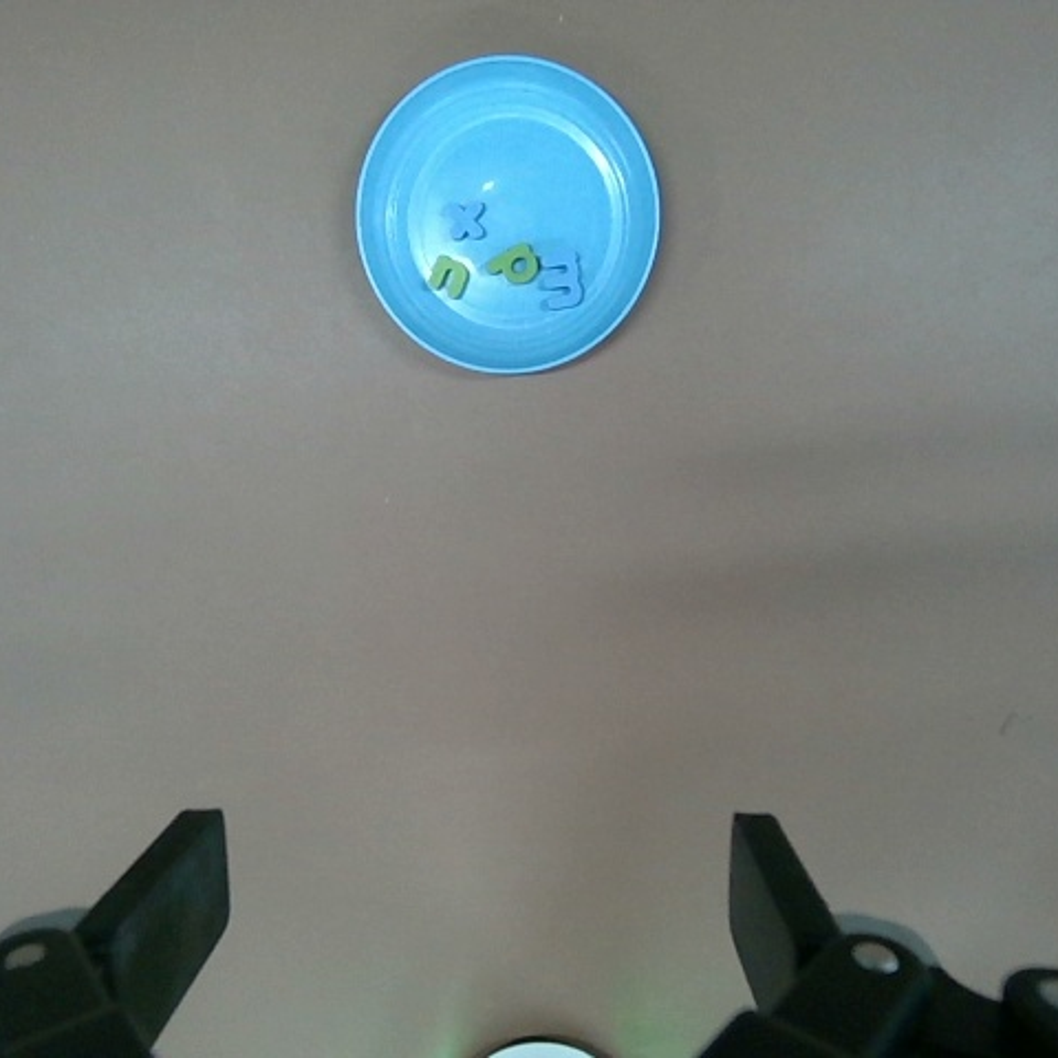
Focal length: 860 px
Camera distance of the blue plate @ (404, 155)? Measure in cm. Roughly 56.1 cm.
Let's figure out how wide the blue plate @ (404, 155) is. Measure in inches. Roughly 7.9 in.
